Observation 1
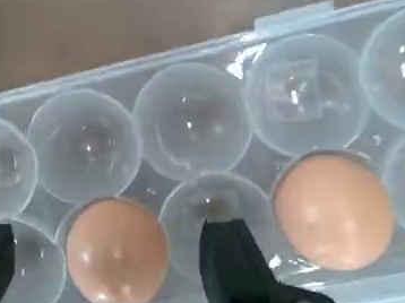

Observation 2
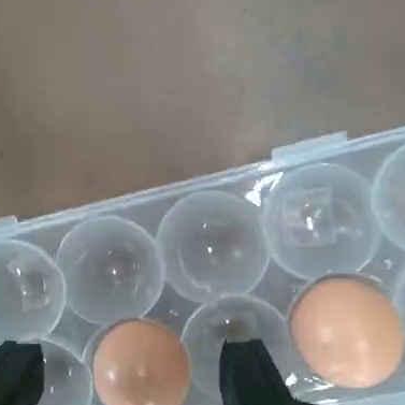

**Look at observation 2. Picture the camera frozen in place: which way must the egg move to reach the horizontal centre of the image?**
left

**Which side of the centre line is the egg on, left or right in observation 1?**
right

